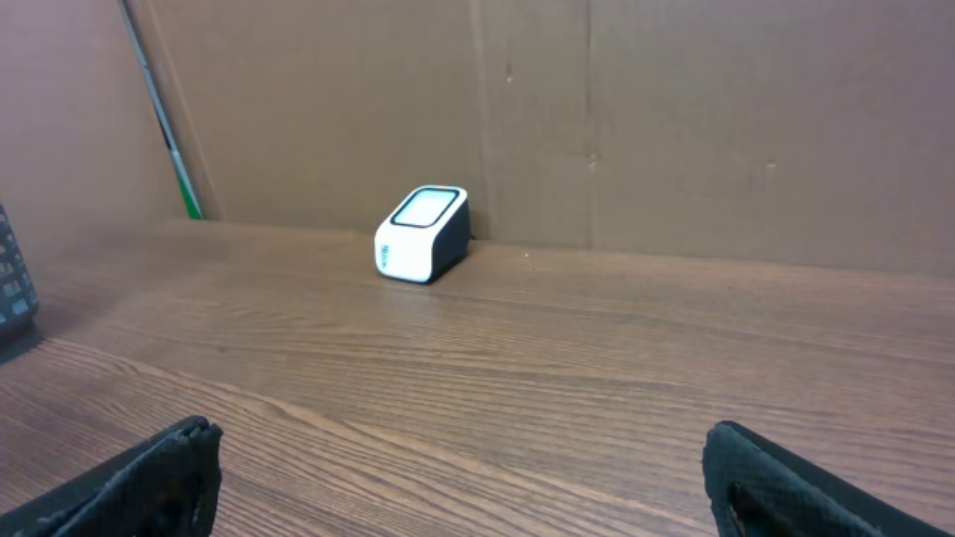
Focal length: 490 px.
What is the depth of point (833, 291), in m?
0.485
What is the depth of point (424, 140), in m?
0.694
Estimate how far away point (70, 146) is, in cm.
88.8
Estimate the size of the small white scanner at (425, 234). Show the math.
Physical span ~ 12.3 cm
Edges: (376, 234), (470, 234)
Span in the image = 470 - 376 = 94 px
